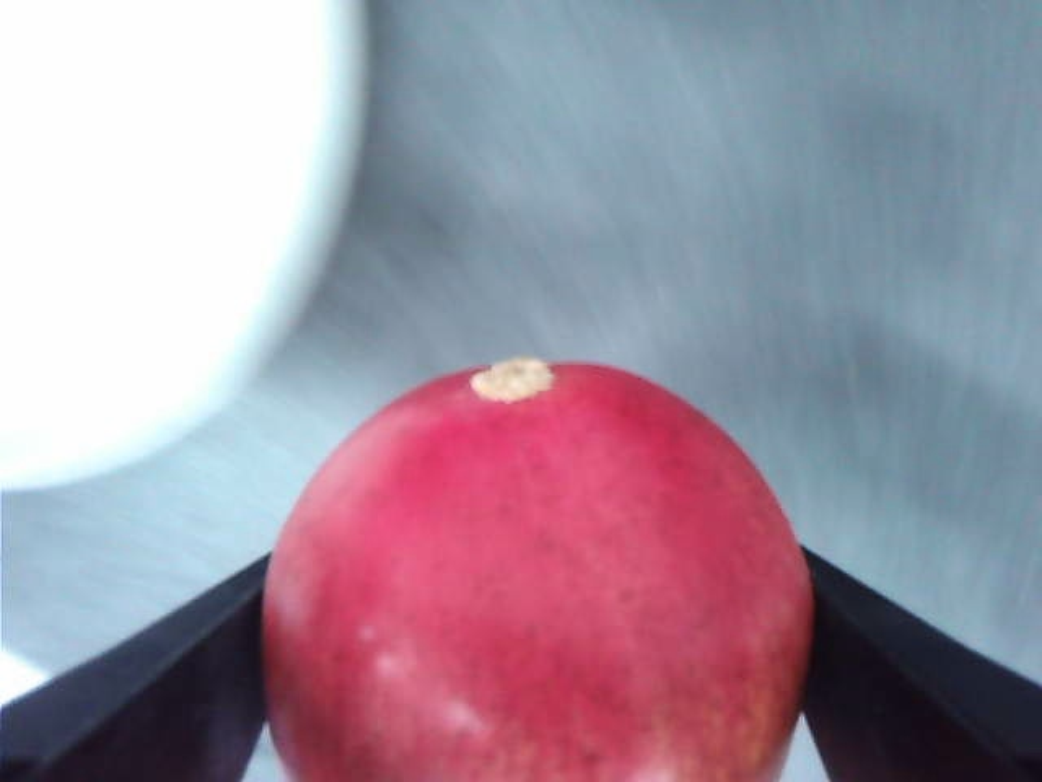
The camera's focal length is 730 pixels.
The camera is 17cm above the tabletop.
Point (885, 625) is 9cm above the tabletop.
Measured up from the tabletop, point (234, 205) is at 0cm.
